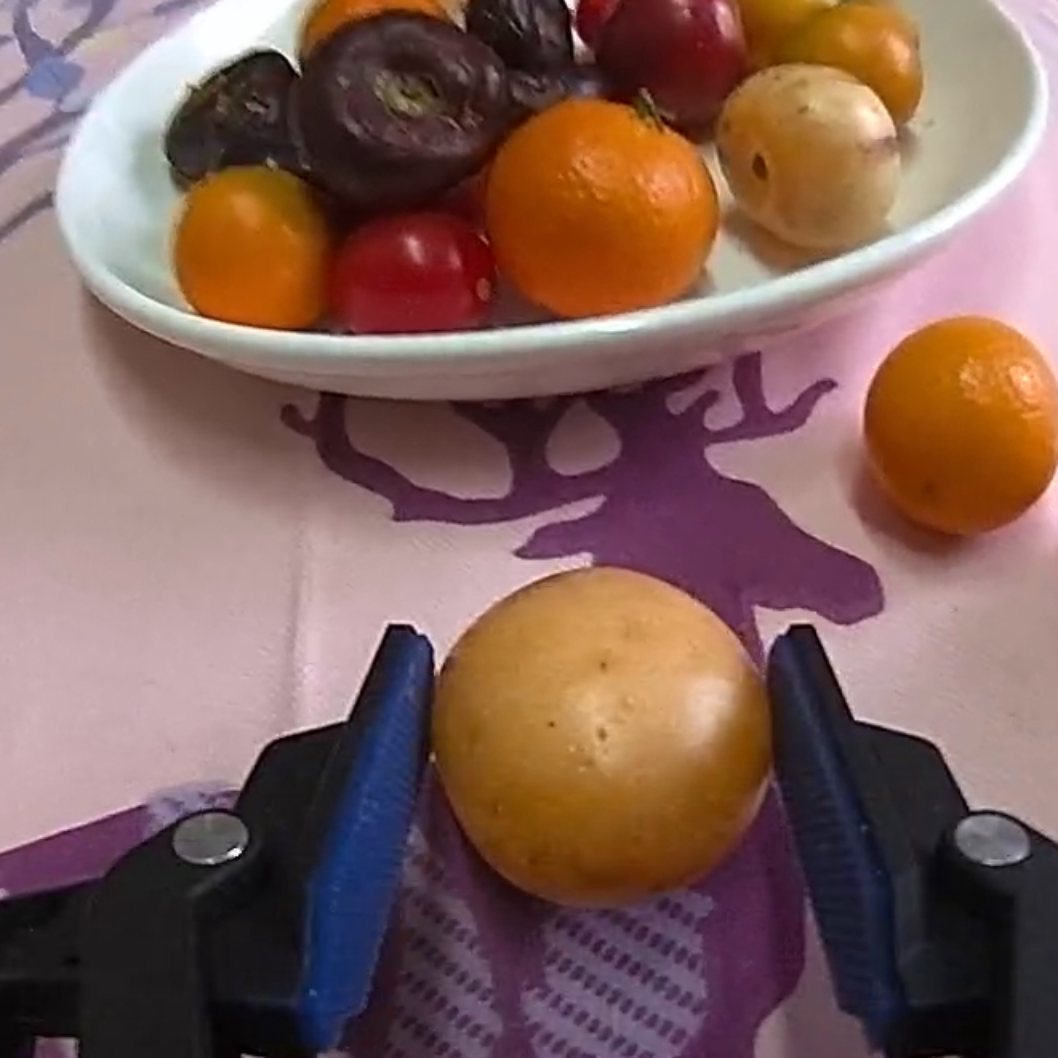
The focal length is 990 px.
Input: closest to cam between the dark purple fruit at pixel <402, 104> and the white plate?
Output: In this photo, of the dark purple fruit at pixel <402, 104> and the white plate, the one closer to the camera is the dark purple fruit.
Input: Quick check: the dark purple fruit at pixel <402, 104> wider than 6.1 centimetres?
Output: no
Input: The dark purple fruit at pixel <402, 104> to the white plate at pixel <980, 119>, how far (cm)?
Output: From the dark purple fruit at pixel <402, 104> to the white plate at pixel <980, 119> it is 14.0 centimetres.
